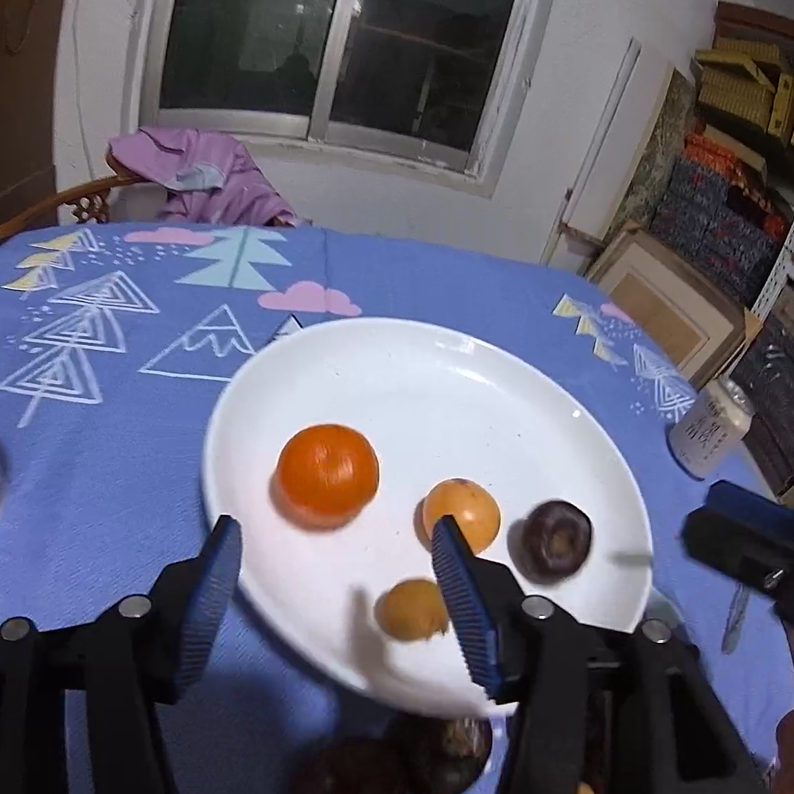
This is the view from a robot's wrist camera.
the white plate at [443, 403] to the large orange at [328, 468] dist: 13 centimetres
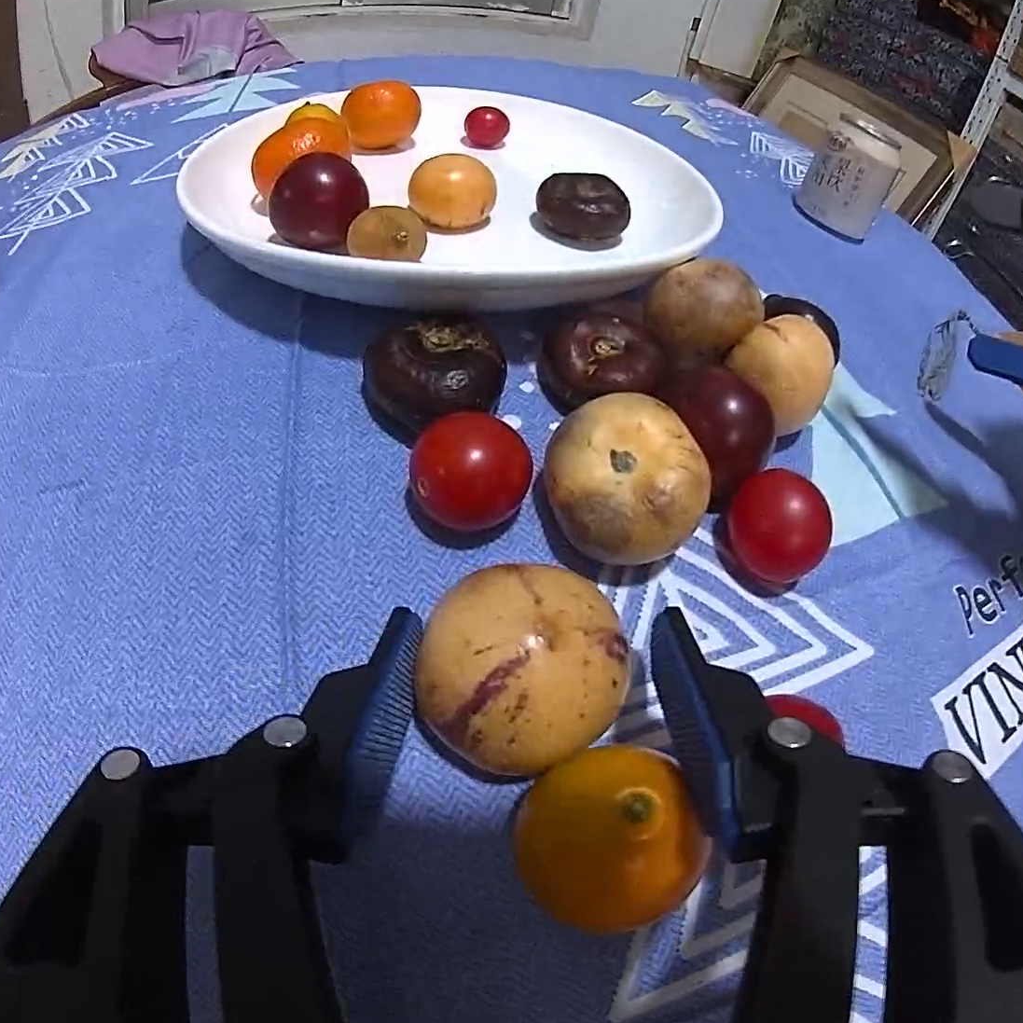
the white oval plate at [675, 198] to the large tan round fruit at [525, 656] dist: 26 centimetres
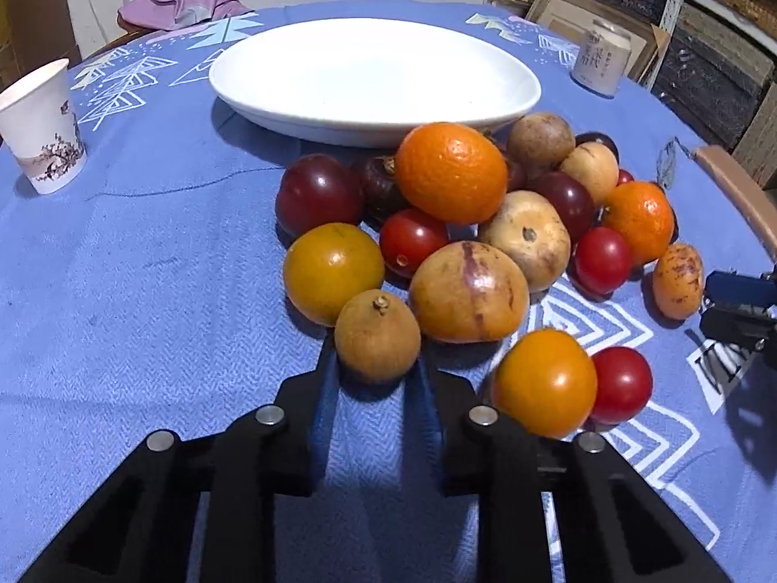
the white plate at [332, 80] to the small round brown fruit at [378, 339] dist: 25 centimetres
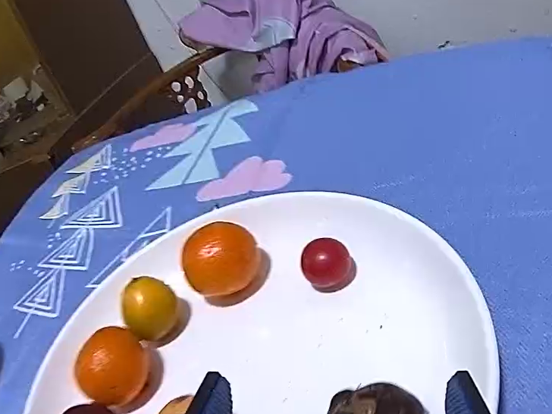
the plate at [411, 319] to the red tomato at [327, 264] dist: 6 centimetres
